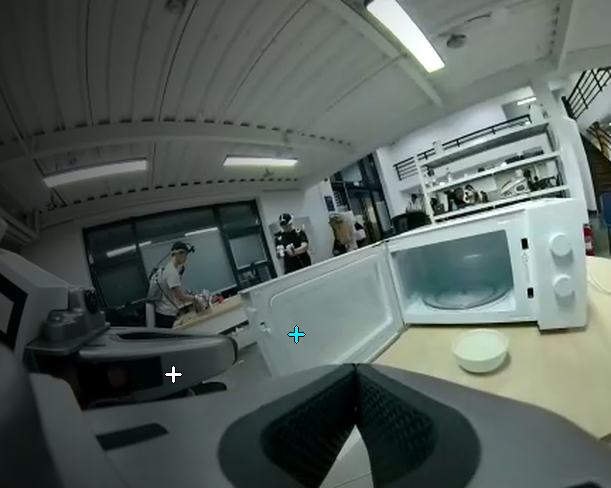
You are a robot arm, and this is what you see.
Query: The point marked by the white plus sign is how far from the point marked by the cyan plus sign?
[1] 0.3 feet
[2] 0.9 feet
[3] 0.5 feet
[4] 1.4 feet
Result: [2] 0.9 feet
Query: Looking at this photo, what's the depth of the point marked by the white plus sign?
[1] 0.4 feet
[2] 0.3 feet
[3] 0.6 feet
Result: [1] 0.4 feet
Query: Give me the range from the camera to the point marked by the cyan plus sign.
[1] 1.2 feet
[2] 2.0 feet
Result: [1] 1.2 feet
